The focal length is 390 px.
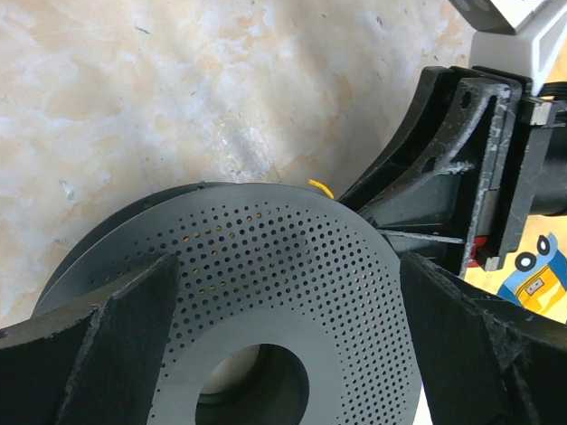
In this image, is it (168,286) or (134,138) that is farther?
(134,138)

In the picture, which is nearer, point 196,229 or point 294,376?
point 196,229

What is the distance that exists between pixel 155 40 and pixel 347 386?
0.673 ft

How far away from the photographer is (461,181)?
19.0cm

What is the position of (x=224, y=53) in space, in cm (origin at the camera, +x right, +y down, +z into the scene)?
(-3.4, -9.1, 22.4)

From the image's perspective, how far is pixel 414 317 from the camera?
0.13 meters

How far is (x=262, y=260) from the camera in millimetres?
170

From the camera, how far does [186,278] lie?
0.517ft

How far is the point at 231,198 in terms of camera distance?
0.16 metres

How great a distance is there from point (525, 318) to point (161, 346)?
107 mm

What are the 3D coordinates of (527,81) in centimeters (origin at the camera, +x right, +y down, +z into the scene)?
(10.8, -5.8, 17.0)

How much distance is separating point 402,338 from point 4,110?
8.79 inches

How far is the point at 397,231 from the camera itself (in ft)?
0.65

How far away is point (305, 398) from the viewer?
18.8 centimetres

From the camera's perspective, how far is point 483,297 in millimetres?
100

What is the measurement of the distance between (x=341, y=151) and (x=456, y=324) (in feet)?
0.58

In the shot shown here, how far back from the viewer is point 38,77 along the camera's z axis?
187 mm

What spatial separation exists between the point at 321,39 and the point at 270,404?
0.22 meters

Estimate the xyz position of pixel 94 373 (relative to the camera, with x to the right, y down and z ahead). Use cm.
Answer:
(-4.2, 3.6, 8.7)

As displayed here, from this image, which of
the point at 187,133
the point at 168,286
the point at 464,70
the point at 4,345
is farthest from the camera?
the point at 187,133

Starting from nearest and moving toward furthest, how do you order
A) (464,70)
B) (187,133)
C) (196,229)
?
(196,229) < (464,70) < (187,133)

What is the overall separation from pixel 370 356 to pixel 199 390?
8.5cm

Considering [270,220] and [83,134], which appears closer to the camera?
[270,220]
